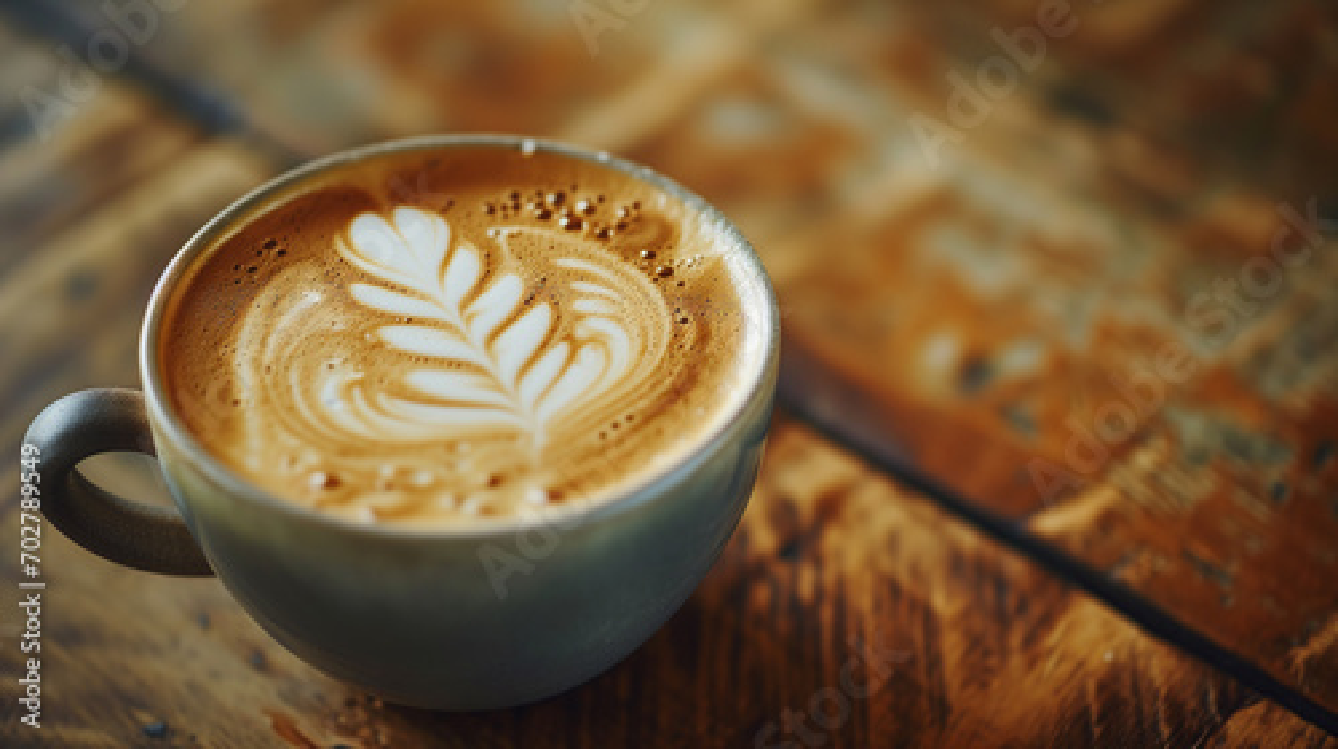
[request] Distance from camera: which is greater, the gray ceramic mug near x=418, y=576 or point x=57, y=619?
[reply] point x=57, y=619
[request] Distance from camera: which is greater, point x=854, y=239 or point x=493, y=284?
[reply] point x=854, y=239
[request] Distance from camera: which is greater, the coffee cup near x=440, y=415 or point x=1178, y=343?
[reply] point x=1178, y=343
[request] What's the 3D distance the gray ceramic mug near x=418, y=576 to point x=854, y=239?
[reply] 182 millimeters
